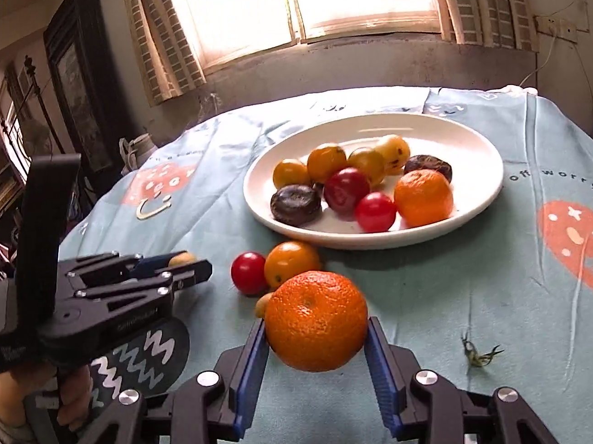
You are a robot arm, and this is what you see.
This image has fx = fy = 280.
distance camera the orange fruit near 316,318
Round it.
10 centimeters
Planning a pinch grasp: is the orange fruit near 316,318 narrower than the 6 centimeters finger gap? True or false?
True
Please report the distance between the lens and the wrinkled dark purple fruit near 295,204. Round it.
23 centimeters
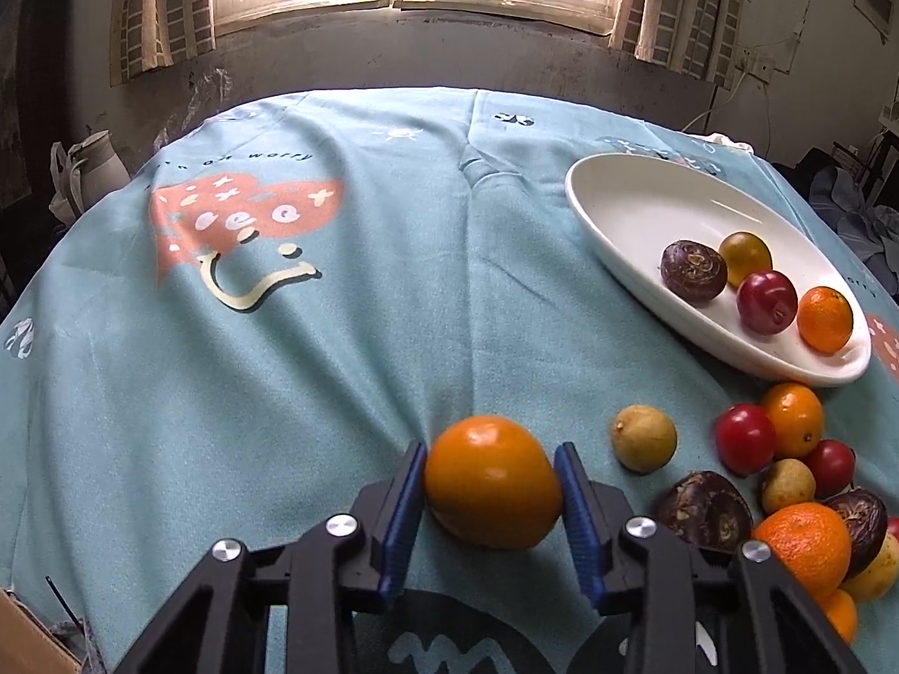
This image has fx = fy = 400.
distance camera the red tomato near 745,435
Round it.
14 centimeters
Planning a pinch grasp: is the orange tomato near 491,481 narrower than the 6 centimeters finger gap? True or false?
True
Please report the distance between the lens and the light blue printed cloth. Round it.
19 centimeters
